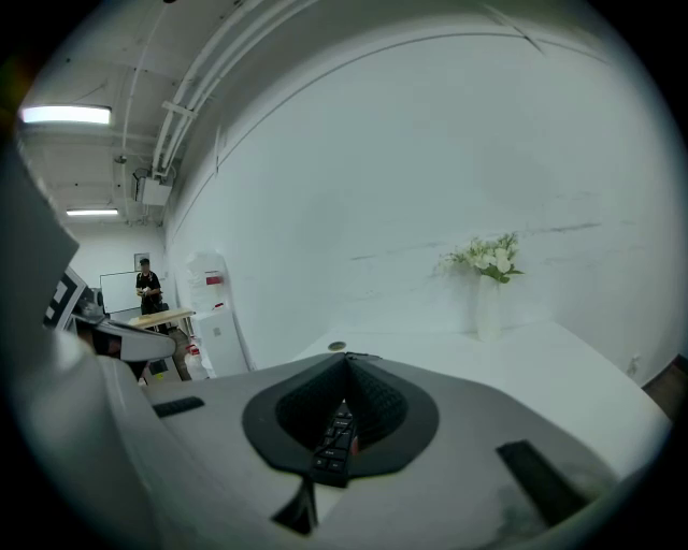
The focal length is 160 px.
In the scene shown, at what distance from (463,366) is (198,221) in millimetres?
2441

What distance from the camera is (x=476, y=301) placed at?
440 mm

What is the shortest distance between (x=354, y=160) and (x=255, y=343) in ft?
4.227

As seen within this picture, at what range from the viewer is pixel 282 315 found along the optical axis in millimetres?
860

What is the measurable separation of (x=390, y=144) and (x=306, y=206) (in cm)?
44.3

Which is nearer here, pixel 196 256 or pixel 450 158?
pixel 450 158

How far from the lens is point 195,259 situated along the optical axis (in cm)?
100.4

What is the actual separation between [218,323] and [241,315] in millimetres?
202

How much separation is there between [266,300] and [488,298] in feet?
3.445

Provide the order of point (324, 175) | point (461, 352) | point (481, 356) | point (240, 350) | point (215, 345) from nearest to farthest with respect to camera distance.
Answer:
point (481, 356), point (461, 352), point (324, 175), point (215, 345), point (240, 350)

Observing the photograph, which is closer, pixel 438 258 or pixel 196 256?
pixel 438 258

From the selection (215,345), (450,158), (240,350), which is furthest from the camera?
(240,350)

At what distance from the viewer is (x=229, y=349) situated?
3.530 feet

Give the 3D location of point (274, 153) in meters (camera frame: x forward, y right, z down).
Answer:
(0.798, -0.410, -0.697)

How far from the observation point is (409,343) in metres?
0.496

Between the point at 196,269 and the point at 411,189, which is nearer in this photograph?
the point at 411,189

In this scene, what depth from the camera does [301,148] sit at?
70.6 cm

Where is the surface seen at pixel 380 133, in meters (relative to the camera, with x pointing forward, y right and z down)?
(0.526, 0.144, -0.545)

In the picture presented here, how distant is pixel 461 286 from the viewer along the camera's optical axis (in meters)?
0.461

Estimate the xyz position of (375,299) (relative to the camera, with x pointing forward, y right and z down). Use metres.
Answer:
(0.604, 0.121, 0.109)

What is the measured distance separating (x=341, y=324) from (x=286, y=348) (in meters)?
0.443

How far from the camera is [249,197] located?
926 millimetres

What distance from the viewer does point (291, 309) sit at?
81.7 centimetres
